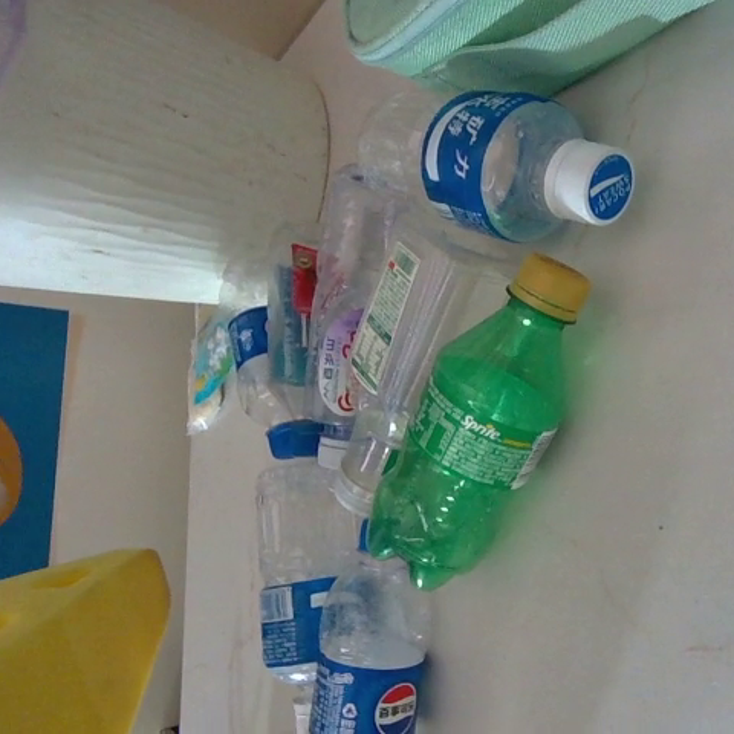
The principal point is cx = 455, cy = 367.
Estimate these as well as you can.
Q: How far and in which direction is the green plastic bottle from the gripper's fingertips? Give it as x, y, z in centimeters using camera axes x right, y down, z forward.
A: (1.3, -1.6, 14.4)
